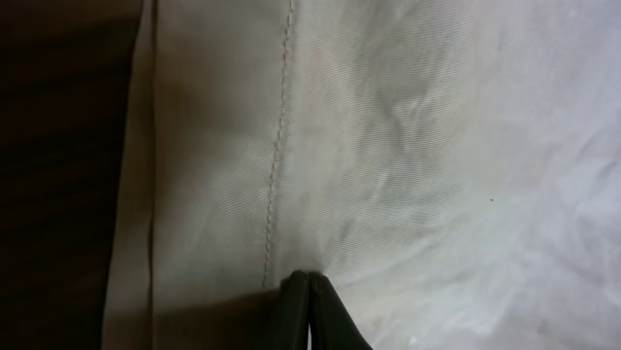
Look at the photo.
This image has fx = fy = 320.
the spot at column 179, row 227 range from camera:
3.2 in
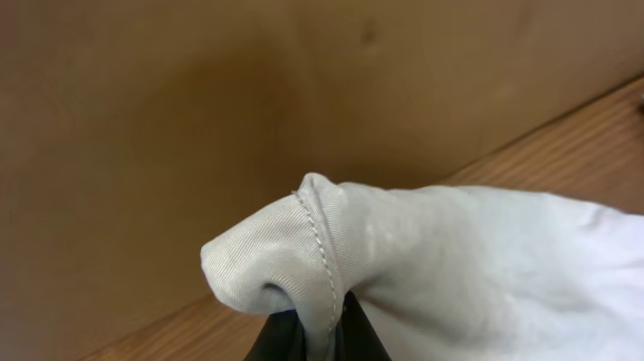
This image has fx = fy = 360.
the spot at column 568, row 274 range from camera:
10.0 in
